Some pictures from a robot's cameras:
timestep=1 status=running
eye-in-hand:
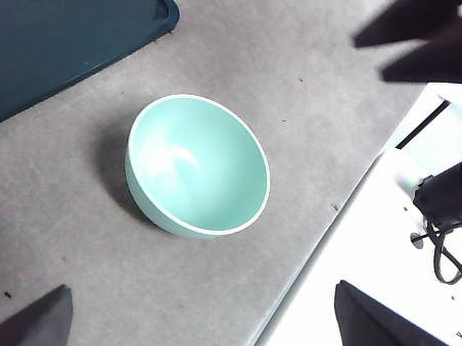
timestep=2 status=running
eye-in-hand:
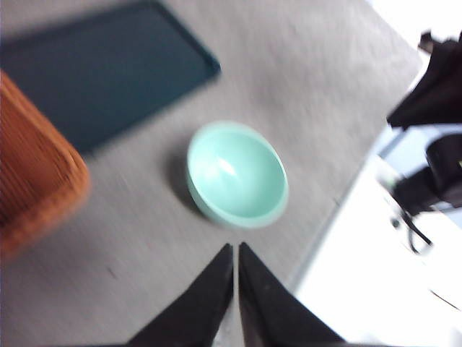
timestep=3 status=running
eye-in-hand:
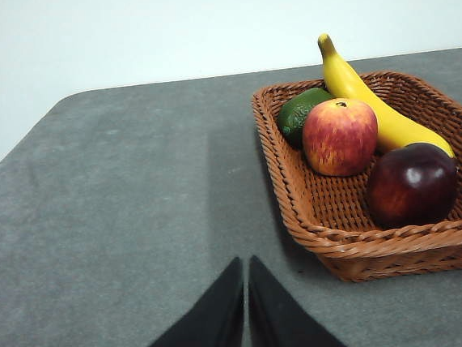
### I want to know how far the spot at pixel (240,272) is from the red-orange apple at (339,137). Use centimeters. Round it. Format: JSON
{"answer_cm": 24}

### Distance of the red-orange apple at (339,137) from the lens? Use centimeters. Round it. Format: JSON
{"answer_cm": 32}

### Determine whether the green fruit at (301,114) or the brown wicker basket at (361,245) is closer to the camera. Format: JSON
{"answer": "brown wicker basket"}

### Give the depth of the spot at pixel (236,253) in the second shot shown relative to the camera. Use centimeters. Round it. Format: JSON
{"answer_cm": 38}

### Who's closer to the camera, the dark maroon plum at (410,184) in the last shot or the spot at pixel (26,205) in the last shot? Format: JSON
{"answer": "dark maroon plum at (410,184) in the last shot"}

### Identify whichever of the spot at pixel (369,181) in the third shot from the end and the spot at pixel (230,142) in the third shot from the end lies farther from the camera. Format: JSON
{"answer": "spot at pixel (369,181) in the third shot from the end"}

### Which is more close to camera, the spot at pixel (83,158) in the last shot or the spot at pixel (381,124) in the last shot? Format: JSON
{"answer": "spot at pixel (381,124) in the last shot"}

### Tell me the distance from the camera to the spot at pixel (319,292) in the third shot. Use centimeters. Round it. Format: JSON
{"answer_cm": 25}

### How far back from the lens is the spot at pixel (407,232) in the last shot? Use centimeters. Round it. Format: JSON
{"answer_cm": 21}

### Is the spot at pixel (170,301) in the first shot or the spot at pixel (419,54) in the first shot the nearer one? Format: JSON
{"answer": "spot at pixel (419,54) in the first shot"}

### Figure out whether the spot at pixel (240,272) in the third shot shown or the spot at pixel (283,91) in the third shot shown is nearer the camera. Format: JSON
{"answer": "spot at pixel (240,272) in the third shot shown"}

